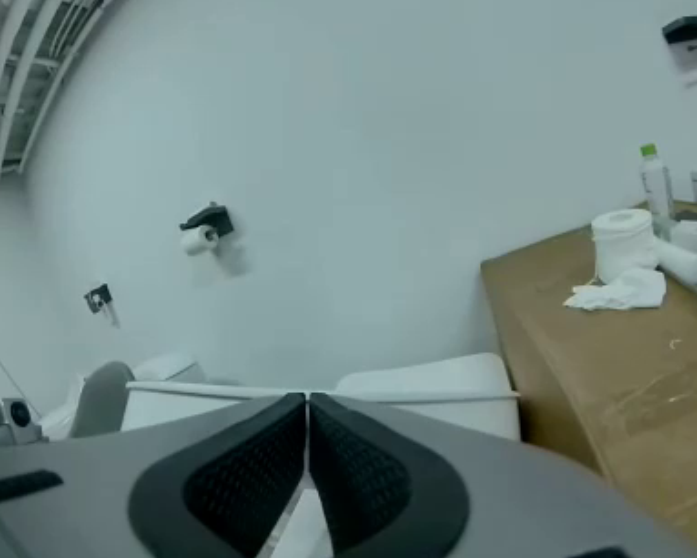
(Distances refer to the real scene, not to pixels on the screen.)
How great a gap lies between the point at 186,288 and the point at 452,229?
105.5 cm

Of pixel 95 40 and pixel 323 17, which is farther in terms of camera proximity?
pixel 95 40

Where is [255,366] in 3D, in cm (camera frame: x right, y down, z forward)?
(-37.9, 37.1, 108.2)

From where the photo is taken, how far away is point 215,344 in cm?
111.6

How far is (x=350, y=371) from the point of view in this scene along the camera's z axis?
956 mm

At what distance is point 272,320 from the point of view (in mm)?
984

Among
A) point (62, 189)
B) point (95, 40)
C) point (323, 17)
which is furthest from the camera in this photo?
point (62, 189)

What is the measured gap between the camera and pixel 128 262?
45.32 inches

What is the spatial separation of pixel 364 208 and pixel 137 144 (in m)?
1.07

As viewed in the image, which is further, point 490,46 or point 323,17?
point 323,17

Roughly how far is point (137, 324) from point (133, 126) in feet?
3.47

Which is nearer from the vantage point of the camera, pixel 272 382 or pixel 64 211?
pixel 272 382

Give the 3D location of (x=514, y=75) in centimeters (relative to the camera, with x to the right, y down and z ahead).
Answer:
(44.7, -51.0, 56.2)

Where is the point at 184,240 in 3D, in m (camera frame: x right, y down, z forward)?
(-0.576, -0.131, 0.857)

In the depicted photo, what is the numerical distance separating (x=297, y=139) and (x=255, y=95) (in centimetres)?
22.3

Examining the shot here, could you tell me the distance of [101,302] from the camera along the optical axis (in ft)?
4.16

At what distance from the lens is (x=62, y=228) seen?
51.20 inches

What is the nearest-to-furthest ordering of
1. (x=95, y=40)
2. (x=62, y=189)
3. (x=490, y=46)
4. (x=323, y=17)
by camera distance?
(x=490, y=46)
(x=323, y=17)
(x=95, y=40)
(x=62, y=189)

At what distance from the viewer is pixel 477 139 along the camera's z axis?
64.1 centimetres

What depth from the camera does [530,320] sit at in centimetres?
39.3

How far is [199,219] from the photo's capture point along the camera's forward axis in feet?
2.77

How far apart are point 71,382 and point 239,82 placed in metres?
2.55

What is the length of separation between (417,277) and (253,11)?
40.62 inches
